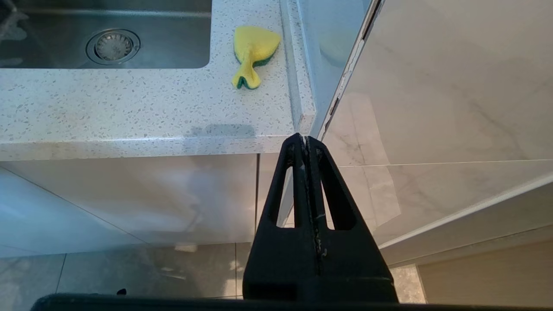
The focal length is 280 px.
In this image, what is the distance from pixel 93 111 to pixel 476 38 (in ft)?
1.17

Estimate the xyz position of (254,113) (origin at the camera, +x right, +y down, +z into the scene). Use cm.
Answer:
(-2.9, -5.2, 32.3)

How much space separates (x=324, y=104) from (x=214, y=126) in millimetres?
127

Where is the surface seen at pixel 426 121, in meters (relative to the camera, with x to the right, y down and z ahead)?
(0.139, -0.035, 0.261)

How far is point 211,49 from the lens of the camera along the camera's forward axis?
1.188 feet

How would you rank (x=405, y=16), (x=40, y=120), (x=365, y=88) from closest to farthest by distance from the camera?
(x=405, y=16)
(x=365, y=88)
(x=40, y=120)

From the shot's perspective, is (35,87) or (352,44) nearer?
(352,44)

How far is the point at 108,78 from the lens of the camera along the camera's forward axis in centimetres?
32.3

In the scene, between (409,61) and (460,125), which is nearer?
(409,61)

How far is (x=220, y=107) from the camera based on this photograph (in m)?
0.32

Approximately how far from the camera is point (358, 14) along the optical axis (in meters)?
0.17

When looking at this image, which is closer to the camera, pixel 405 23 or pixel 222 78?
pixel 405 23

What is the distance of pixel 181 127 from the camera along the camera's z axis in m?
0.30

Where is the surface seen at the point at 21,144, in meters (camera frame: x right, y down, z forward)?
(-0.266, -0.015, 0.279)

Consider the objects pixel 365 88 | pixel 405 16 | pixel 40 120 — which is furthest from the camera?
pixel 40 120

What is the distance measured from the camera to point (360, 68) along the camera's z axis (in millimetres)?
201

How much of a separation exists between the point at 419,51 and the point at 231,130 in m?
0.20

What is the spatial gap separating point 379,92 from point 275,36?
7.62 inches

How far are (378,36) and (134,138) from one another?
25.4 centimetres

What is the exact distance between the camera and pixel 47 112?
29.5 cm

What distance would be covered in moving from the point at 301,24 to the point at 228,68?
0.10 meters

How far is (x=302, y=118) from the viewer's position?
0.29 metres

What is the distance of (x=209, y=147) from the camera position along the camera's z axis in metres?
0.31
